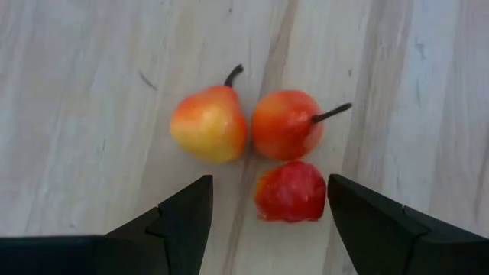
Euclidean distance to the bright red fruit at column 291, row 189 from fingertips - 1.7 centimeters
